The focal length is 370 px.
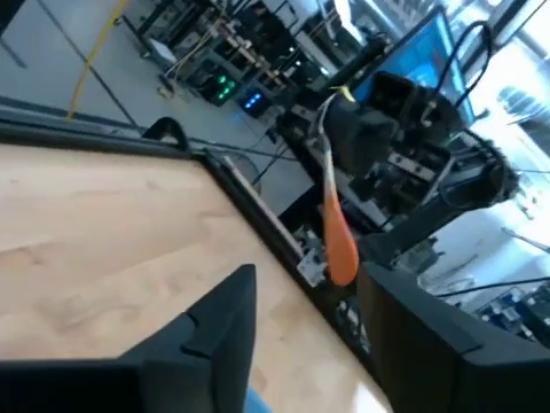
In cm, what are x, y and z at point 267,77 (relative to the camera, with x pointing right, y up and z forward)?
(-9.5, 158.4, 457.9)

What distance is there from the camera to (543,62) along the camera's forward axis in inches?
150.82

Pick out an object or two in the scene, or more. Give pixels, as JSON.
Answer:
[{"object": "spoon", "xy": [334, 218]}]

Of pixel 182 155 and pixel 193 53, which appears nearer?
pixel 182 155

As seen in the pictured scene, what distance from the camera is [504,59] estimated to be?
396.2cm

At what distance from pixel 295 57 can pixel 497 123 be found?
243.8 cm

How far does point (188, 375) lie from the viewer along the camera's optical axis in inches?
1.93

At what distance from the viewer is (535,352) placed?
5.7cm

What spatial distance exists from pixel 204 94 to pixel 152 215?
4.400 metres

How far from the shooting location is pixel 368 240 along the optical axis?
0.677 metres

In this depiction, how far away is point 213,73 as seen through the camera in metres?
4.463

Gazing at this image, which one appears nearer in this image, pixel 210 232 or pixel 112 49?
pixel 210 232

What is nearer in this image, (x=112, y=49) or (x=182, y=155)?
(x=182, y=155)

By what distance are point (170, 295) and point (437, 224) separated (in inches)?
18.94

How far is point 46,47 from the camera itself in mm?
2487

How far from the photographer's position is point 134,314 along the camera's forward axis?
33.3 cm

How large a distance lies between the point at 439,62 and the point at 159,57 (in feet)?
12.339

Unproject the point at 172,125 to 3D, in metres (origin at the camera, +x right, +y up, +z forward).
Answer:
(-0.183, 0.144, 0.661)
